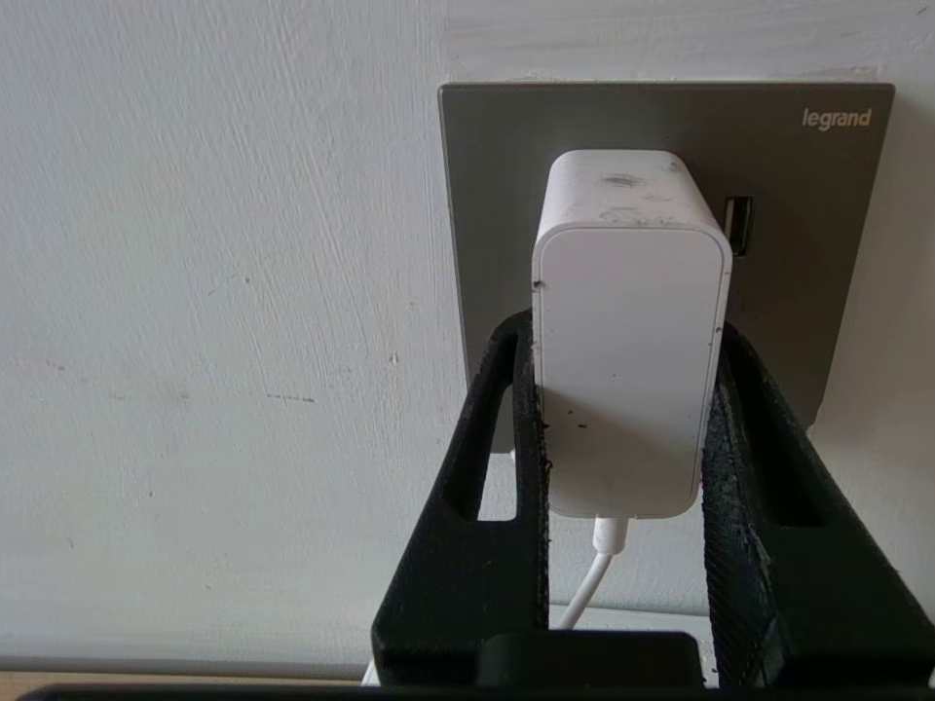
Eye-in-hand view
Which way, rightward or leftward in the camera's view, must the adapter be slid to knock into the wall socket?
Answer:
rightward
Is it wrong to say that the adapter sits left of the wall socket from the camera's point of view?
Answer:
no
